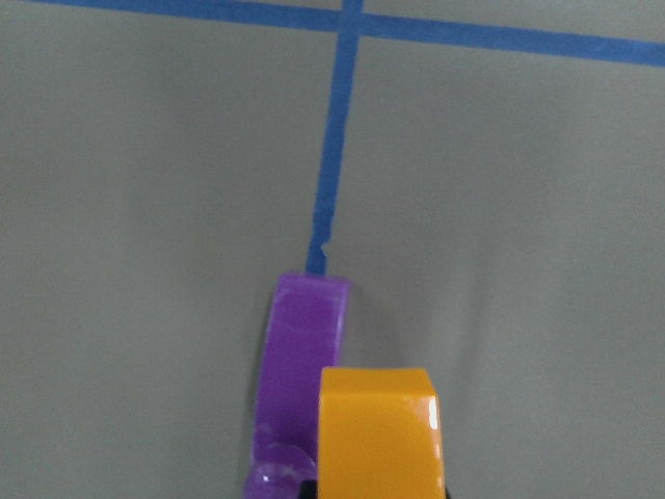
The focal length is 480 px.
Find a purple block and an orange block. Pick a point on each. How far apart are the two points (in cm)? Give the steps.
Purple block: pixel (306, 324), depth ≈ 20.2 cm
Orange block: pixel (379, 421), depth ≈ 12.4 cm
Gap across the image ≈ 2.7 cm
Depth gap = 20.2 − 12.4 = 7.8 cm
Distance = √(gap across the image² + depth gap²) = √(2.7² + 7.8²) = 8.3 cm
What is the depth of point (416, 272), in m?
0.225
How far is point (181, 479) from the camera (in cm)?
24.3
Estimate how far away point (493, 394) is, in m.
0.223
